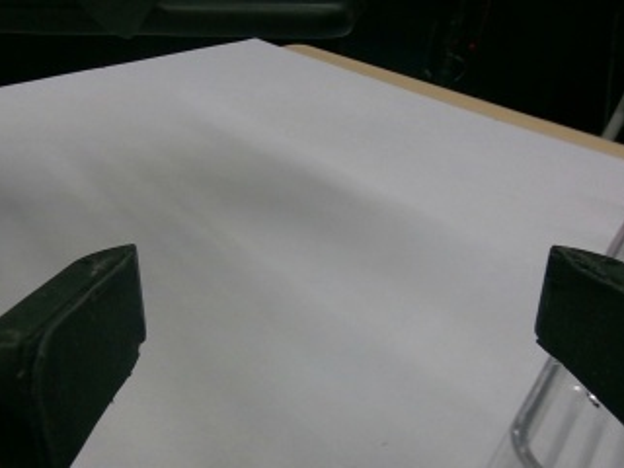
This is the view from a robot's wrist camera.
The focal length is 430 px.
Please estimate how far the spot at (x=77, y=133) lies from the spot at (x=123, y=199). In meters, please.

0.131 m

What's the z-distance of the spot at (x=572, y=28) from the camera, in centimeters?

141.6 cm

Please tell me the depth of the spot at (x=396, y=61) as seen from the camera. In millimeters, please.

1673 mm

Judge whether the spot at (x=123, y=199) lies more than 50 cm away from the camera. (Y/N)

N

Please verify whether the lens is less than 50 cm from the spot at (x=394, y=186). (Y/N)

Y

